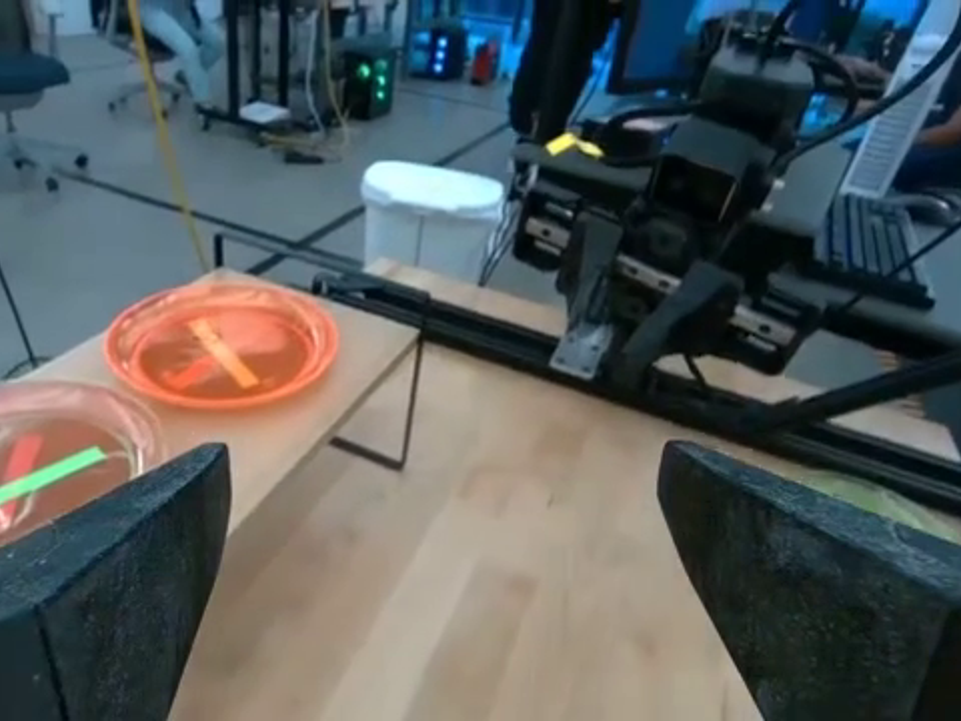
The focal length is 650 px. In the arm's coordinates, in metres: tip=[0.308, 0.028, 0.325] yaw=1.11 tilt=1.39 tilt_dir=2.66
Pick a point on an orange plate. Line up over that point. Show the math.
Orange plate: at (217, 347)
Spot straight below the gripper: below the picture
Error right in the picture ~ -0.114 m
Error up in the picture ~ 0.315 m
Picture right, in the arm's axes = (cos(yaw), sin(yaw)) = (cos(1.11), sin(1.11)) = (0.445, 0.896)
Picture up, in the arm's axes = (-sin(yaw), cos(yaw)) = (-0.896, 0.445)
Move = error right * picture right + error up * picture up = -0.114 * (0.445, 0.896) + 0.315 * (-0.896, 0.445) = (-0.333, 0.038) m
New position = tip + move = (0.308, 0.028) + (-0.333, 0.038) = (-0.025, 0.066) m
Distance to move = sqrt((-0.333)**2 + 0.038**2) = 0.335 m
Lined up before the move (within 0.02 m)? 0.335 >= 0.02, so no
